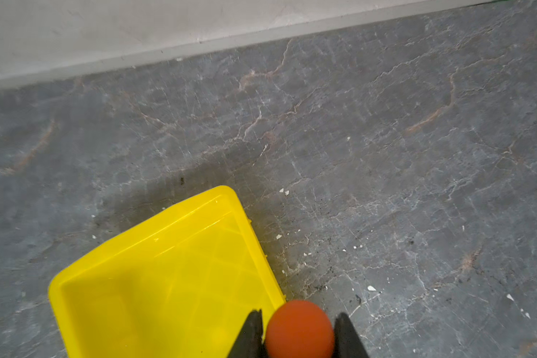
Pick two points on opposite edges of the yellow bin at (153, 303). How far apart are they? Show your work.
Actual size ~ 17.8 cm
Edges: (69, 356), (268, 265)
Size in the image = sqrt((268 - 69)**2 + (356 - 265)**2) = 219 px
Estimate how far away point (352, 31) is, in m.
0.37
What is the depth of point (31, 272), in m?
0.28
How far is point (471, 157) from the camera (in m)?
0.32
